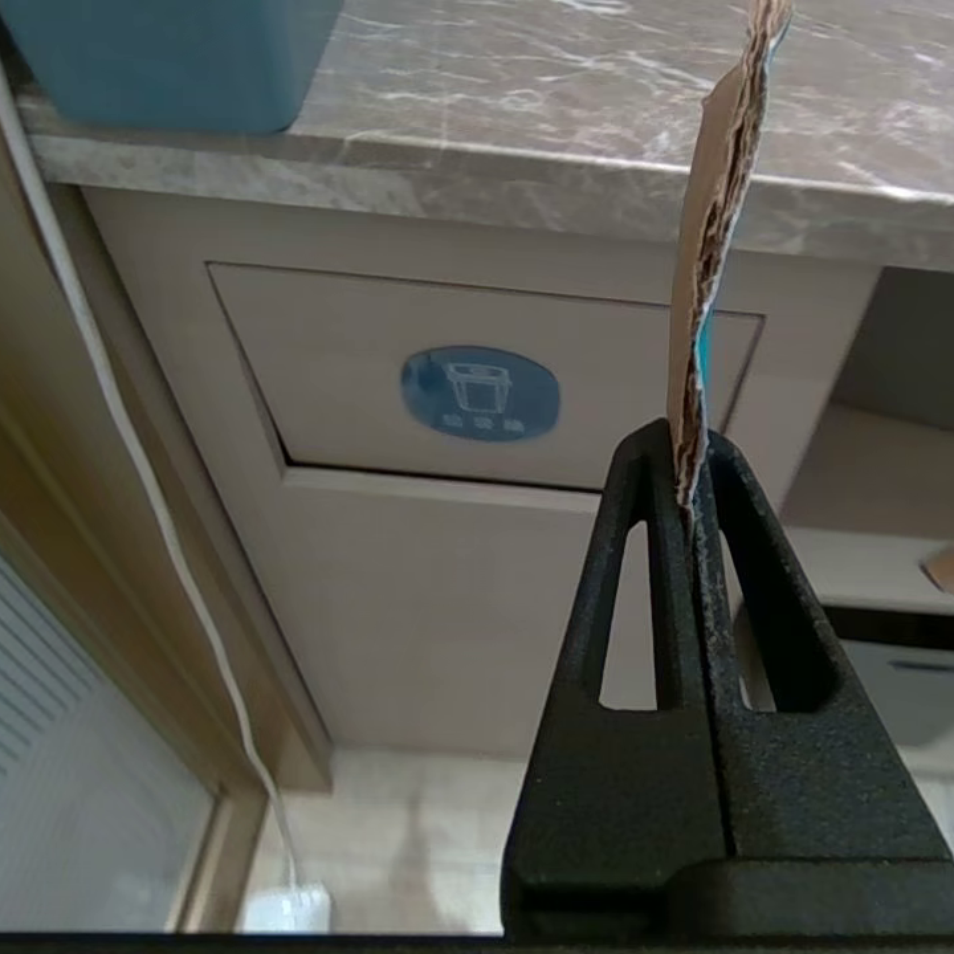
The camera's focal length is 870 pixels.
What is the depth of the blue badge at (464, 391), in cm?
53.6
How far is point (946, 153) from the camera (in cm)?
38.7
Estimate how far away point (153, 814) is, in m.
0.78
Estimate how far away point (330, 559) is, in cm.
69.8
